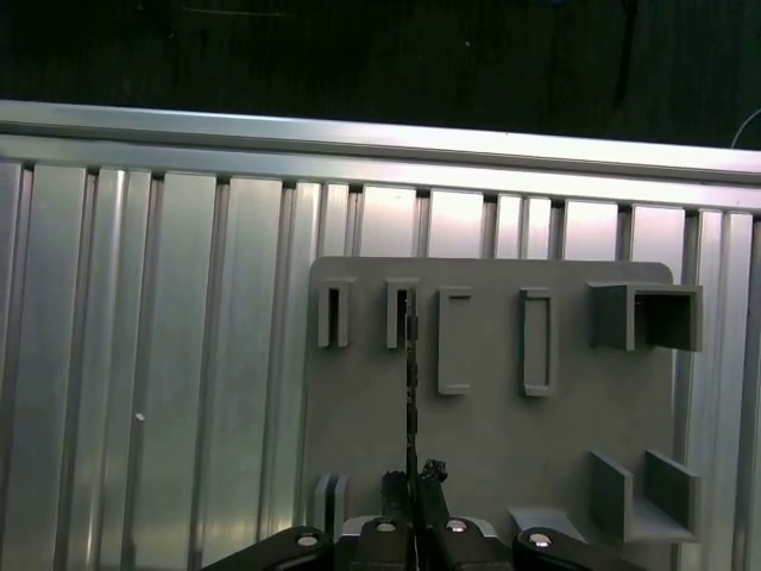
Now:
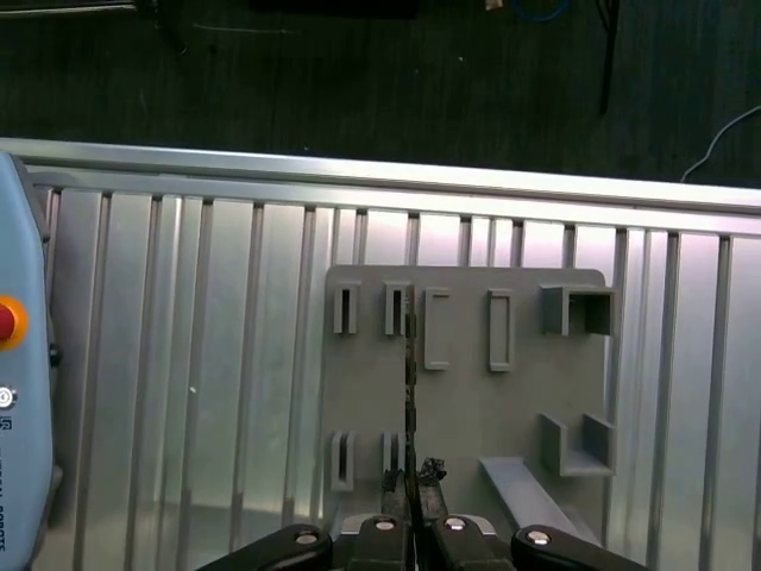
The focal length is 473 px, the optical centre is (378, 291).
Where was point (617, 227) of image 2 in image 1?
[687, 208]
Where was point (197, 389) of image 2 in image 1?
[145, 415]
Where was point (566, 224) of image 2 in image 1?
[620, 204]
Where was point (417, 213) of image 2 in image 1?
[428, 190]
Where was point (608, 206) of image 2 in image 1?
[673, 182]
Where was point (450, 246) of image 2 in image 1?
[470, 233]
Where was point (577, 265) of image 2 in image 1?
[635, 258]
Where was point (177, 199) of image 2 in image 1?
[119, 172]
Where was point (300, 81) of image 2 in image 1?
[295, 67]
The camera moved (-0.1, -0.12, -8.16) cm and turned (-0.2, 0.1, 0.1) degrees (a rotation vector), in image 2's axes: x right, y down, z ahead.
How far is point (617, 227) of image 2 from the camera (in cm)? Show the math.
In image 1: (687, 208)
Lens distortion: small
Corrected for the turn = (687, 208) rotated by (0.2, -0.1, -0.1) degrees = (686, 206)
Disparity in x = 686 - 617 = 69 px
Pixels from centre = 686 - 378 = 308 px
Depth = (focal length × move right - pixels from centre × move ahead) / disparity = (473 × (-0.1) - 308 × (-8.16)) / 69 = (-47.3 - (-2513.28)) / 69 = 2465.98 / 69 = 35.7 cm
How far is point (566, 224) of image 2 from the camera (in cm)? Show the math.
In image 1: (620, 204)
Lens distortion: small
Corrected for the turn = (620, 204) rotated by (0.2, -0.1, -0.1) degrees = (619, 202)
Disparity in x = 619 - 566 = 53 px
Pixels from centre = 619 - 378 = 241 px
Depth = (focal length × move right - pixels from centre × move ahead) / disparity = (473 × (-0.1) - 241 × (-8.16)) / 53 = (-47.3 - (-1966.56)) / 53 = 1919.26 / 53 = 36.2 cm
